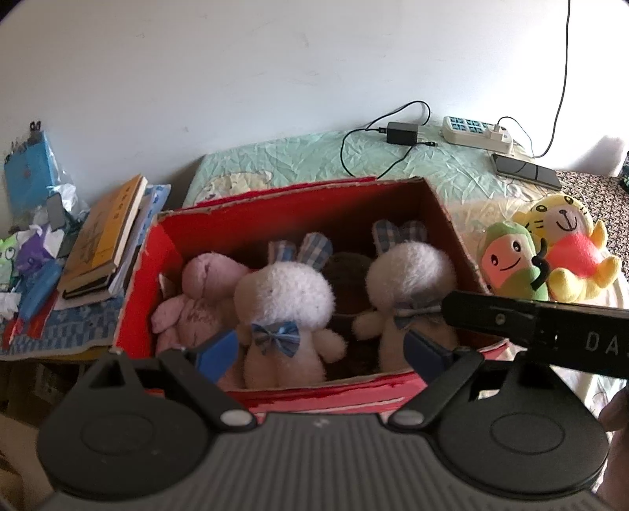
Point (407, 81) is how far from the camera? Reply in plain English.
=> Relative to the camera, point (407, 81) sits at a depth of 54.7 centimetres.
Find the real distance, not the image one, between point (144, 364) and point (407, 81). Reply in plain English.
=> Between point (144, 364) and point (407, 81), the distance is 68.4 centimetres.
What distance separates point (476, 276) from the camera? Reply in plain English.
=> Relative to the camera, point (476, 276) sits at a depth of 19.8 centimetres.
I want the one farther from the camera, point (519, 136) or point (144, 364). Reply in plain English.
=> Of the pair point (519, 136) and point (144, 364), the one farther out is point (519, 136).
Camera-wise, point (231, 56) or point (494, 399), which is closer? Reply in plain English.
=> Of point (231, 56) and point (494, 399), the lower depth value goes to point (494, 399).
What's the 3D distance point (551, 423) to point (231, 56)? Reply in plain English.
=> The estimated distance from point (231, 56) to point (551, 423) is 65.9 centimetres.
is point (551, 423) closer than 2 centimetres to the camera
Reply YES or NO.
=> NO.
